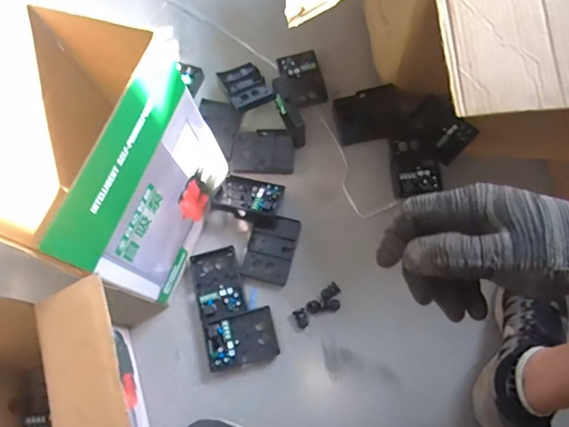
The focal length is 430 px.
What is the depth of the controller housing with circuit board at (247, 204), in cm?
83.6
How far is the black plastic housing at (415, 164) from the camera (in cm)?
84.6
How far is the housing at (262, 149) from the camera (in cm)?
87.1
